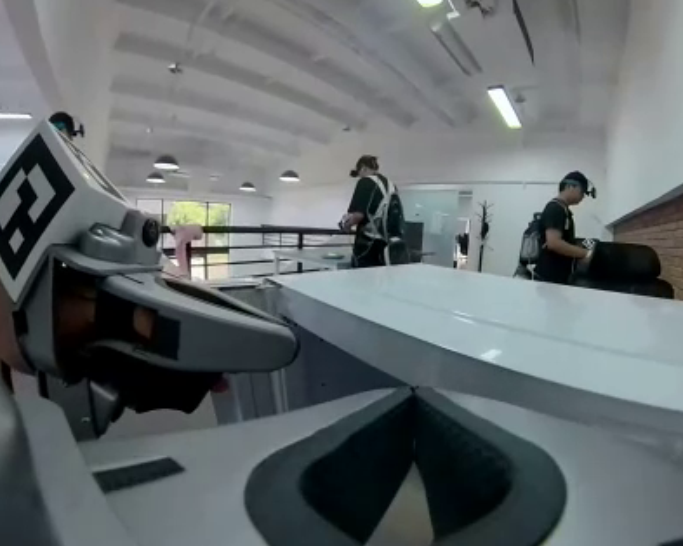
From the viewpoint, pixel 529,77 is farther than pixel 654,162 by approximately 1.1 m.
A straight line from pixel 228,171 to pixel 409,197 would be 3.6 m long.
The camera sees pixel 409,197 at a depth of 4.9 m.
